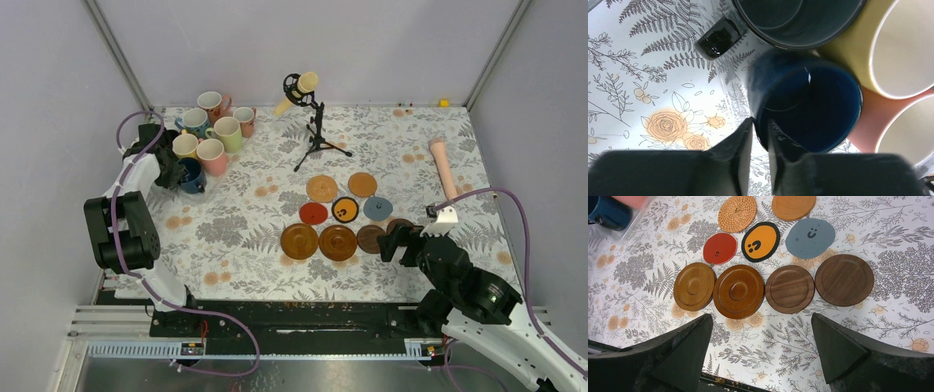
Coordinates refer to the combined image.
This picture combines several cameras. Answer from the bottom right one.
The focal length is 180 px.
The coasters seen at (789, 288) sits 31.7 centimetres from the camera.
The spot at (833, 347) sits 10.5 centimetres from the camera.
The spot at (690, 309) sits 37.3 centimetres from the camera.
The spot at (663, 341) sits 8.7 centimetres from the camera.
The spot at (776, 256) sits 34.6 centimetres from the camera.
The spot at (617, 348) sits 43.2 centimetres from the camera.
